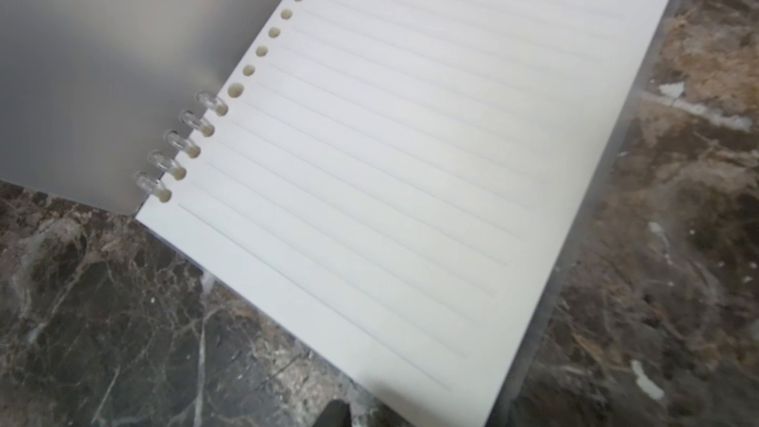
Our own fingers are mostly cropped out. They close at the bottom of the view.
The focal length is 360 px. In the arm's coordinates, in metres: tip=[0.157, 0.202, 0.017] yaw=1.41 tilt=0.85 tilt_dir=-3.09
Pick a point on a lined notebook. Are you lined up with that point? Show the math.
Lined notebook: pixel (374, 198)
Spot straight below the gripper: (436, 414)
Gap right in the image: about -0.020 m
Gap up in the image: about 0.062 m
Image right, in the arm's axes = (cos(yaw), sin(yaw)) = (cos(1.41), sin(1.41)) = (0.160, 0.987)
Image up, in the arm's axes = (-sin(yaw), cos(yaw)) = (-0.987, 0.160)
Move = gap right * image right + gap up * image up = -0.020 * (0.160, 0.987) + 0.062 * (-0.987, 0.160) = (-0.064, -0.010) m
Target = tip + move = (0.157, 0.202) + (-0.064, -0.010) = (0.093, 0.192) m
Length of the move = sqrt((-0.064)^2 + (-0.010)^2) = 0.065 m
Lined up (within 0.02 m)? 0.065 >= 0.02, so no
